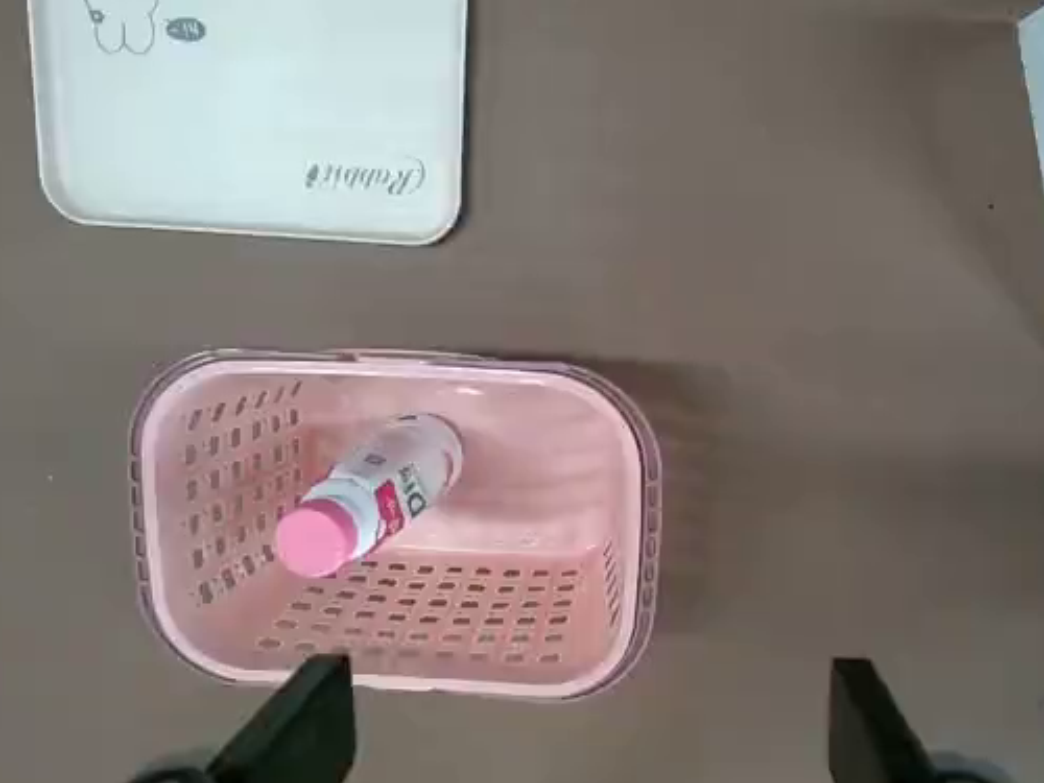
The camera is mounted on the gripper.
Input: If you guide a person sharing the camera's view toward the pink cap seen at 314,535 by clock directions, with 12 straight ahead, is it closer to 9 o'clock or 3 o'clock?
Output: 9 o'clock
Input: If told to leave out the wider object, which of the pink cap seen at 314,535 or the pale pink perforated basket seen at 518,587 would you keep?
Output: the pink cap
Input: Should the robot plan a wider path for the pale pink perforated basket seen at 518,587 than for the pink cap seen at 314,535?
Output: yes
